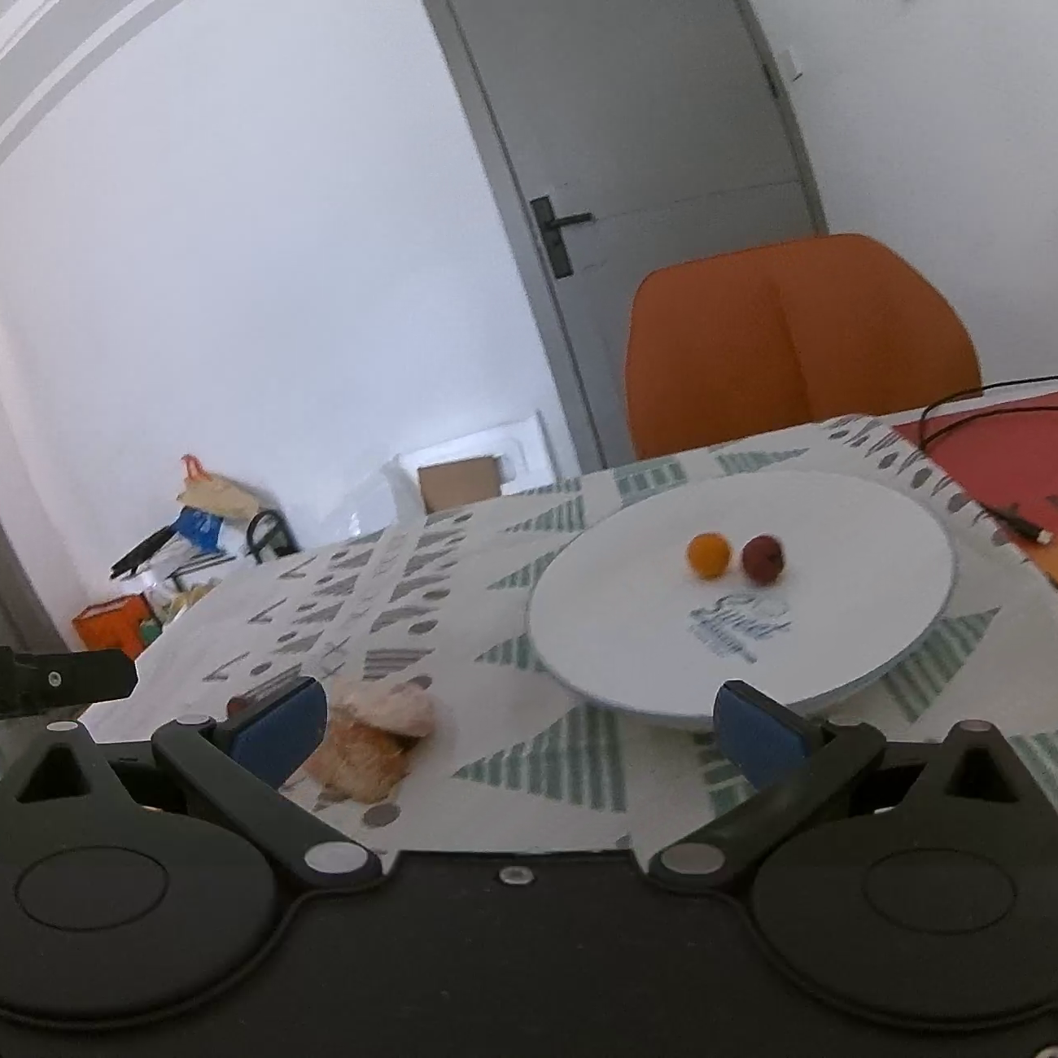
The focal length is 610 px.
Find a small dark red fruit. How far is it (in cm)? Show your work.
Pixel: (763, 556)
Endpoints: (763, 535), (763, 585)
Size in the image = 585 - 535 = 50 px
Real size ≈ 2.6 cm
Distance = focal length · real size / size in the image = 610 · 2.6 / 50 = 31.7 cm
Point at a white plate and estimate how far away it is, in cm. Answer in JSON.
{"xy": [622, 622], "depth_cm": 30.7}
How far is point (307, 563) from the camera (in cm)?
58.3
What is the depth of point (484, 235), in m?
1.549
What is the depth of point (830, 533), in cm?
29.9
